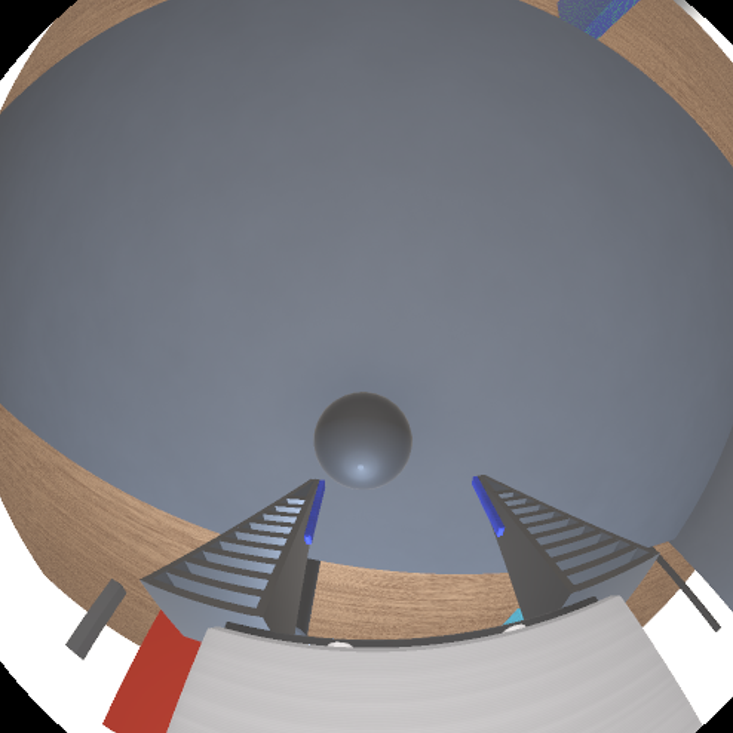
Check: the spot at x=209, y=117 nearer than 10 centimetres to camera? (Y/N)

N

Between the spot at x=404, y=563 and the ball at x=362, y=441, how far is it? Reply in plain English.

The actual distance between the ball at x=362, y=441 and the spot at x=404, y=563 is close to 17.1 centimetres.

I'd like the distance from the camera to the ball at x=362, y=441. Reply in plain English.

Seen from the camera, the ball at x=362, y=441 lies at a depth of 14.1 centimetres.

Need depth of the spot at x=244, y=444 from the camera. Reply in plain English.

Seen from the camera, the spot at x=244, y=444 lies at a depth of 20.4 centimetres.

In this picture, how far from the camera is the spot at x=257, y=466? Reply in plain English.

Seen from the camera, the spot at x=257, y=466 lies at a depth of 20.8 centimetres.

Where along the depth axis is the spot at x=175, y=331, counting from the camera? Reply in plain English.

The range from the camera to the spot at x=175, y=331 is 18.6 centimetres.

